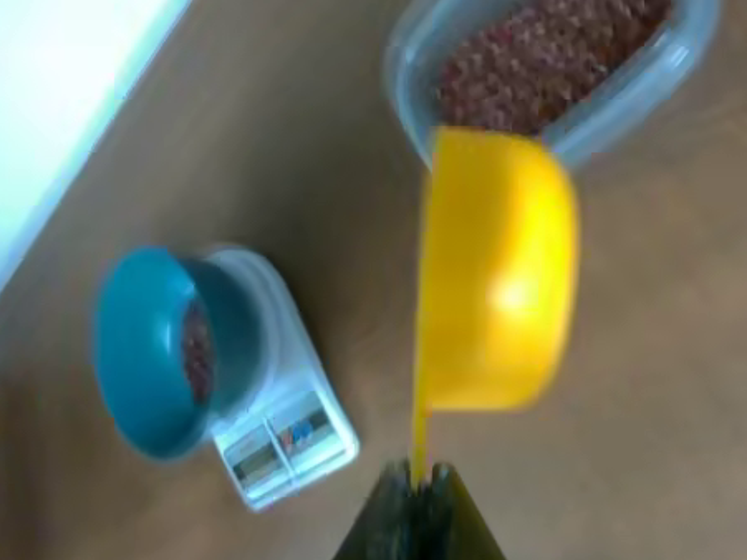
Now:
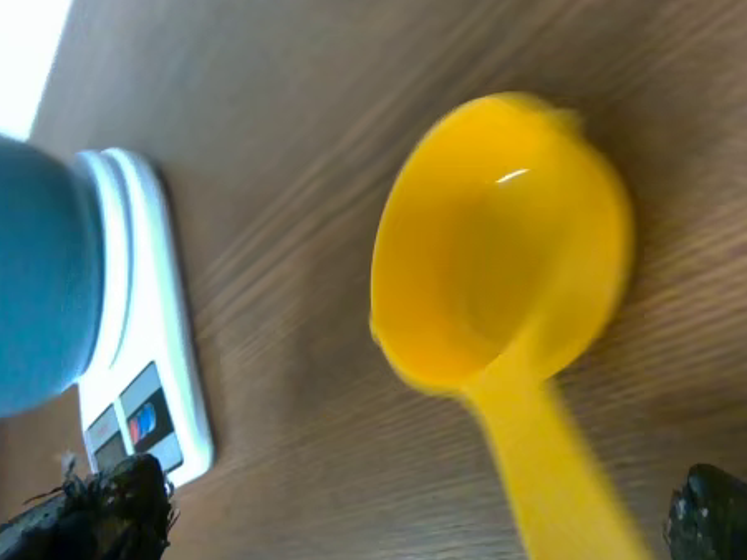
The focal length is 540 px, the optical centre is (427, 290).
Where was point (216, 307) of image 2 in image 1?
[347, 353]
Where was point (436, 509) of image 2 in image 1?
[532, 440]
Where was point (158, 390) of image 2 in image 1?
[317, 409]
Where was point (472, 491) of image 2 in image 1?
[552, 427]
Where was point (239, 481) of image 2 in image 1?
[383, 457]
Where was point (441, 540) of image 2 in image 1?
[537, 454]
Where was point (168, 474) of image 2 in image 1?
[327, 462]
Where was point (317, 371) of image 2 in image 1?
hidden
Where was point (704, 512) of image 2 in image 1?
on the gripper
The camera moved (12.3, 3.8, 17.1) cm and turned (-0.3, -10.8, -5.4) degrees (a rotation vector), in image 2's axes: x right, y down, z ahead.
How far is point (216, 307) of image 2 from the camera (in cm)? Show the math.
Match in image 1: (347, 353)
Lens distortion: small
Without the rotation = (347, 353) rotated by (0.3, 10.8, 5.4) degrees = (444, 347)
Shift in x = 444 - 216 = 228 px
Pixels from centre = 444 - 427 = 17 px
Depth = (focal length · move right - pixels from centre · move ahead) / shift = (540 · 12.3 - 17 · 17.1) / 228 = (6642 - 290.7) / 228 = 6351.3 / 228 = 27.9 cm
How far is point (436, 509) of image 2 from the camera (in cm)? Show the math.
Match in image 1: (532, 440)
Lens distortion: small
Without the rotation = (532, 440) rotated by (0.3, 10.8, 5.4) degrees = (627, 460)
Shift in x = 627 - 436 = 191 px
Pixels from centre = 627 - 427 = 200 px
Depth = (focal length · move right - pixels from centre · move ahead) / shift = (540 · 12.3 - 200 · 17.1) / 191 = (6642 - 3420) / 191 = 3222 / 191 = 16.9 cm
